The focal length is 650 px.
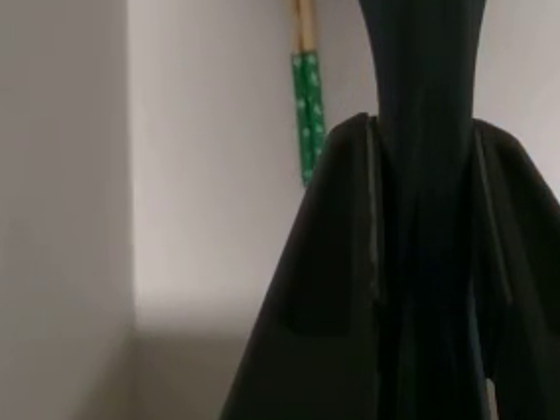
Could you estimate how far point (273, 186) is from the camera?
1.236ft

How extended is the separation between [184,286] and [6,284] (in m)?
0.119

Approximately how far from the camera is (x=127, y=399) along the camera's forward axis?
1.279 feet

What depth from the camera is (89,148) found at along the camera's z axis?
0.346 meters

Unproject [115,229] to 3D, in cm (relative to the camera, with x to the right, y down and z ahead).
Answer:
(-8.8, 1.0, 37.4)

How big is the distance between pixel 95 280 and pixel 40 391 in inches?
2.43

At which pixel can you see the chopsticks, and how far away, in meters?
(298, 20), 0.356 meters

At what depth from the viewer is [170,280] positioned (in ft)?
1.291

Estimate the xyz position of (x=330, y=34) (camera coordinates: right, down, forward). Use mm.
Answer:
(28, -98, 356)

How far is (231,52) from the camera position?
1.211ft

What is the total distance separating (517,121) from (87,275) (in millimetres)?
241

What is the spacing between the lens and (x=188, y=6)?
0.368 metres

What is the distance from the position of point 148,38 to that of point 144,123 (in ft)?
0.158

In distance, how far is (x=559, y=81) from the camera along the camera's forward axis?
0.338 m

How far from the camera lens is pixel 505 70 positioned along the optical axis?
1.123ft
